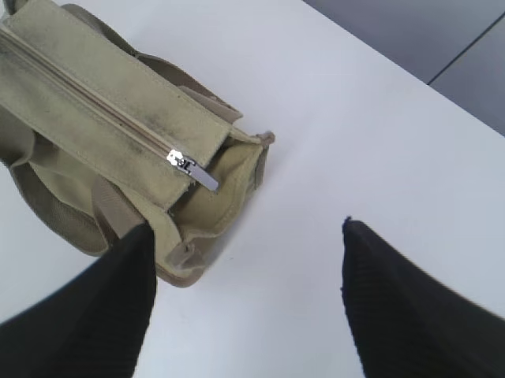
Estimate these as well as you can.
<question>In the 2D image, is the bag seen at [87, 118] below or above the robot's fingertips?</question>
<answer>Above.</answer>
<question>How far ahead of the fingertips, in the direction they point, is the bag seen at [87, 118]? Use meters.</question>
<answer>0.172m.</answer>
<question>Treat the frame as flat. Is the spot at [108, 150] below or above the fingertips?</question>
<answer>Above.</answer>
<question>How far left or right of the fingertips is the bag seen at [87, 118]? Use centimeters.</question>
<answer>Left 11.2cm.</answer>
